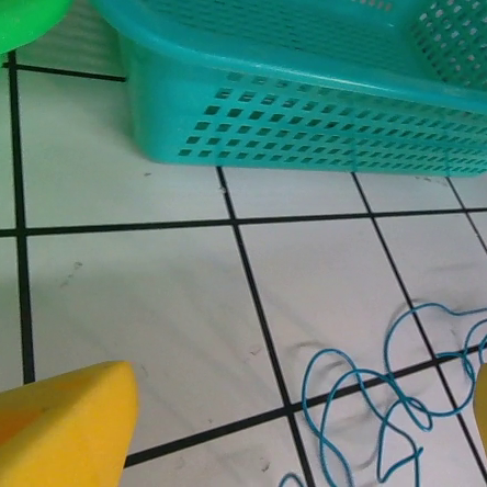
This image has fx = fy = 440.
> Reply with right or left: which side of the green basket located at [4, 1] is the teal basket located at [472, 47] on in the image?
right
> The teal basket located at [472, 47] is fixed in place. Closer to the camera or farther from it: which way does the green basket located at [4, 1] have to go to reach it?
farther
